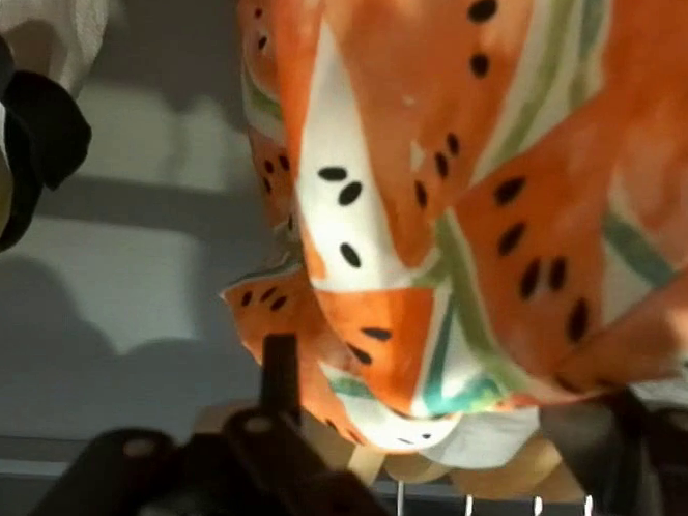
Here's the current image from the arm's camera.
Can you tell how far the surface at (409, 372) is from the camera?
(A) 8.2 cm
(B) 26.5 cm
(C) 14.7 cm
C
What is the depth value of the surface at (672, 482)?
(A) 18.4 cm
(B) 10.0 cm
B
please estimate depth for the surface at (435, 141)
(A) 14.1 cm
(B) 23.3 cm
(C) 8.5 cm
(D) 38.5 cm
A
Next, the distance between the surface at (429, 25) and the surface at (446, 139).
2.0 cm.
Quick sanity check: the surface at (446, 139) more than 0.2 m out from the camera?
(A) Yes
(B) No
B
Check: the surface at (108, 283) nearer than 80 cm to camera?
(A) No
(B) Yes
B
